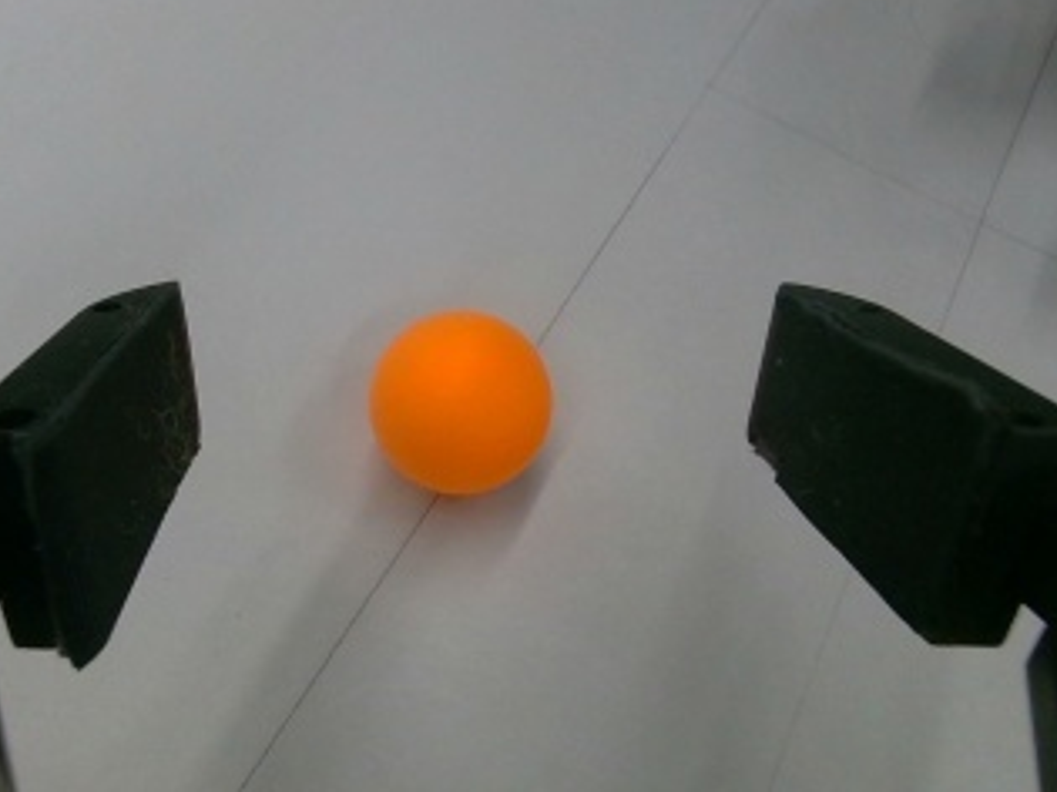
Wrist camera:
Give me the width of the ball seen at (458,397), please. Looks like 3.8 centimetres.
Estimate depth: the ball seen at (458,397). Approximately 14.6 centimetres.
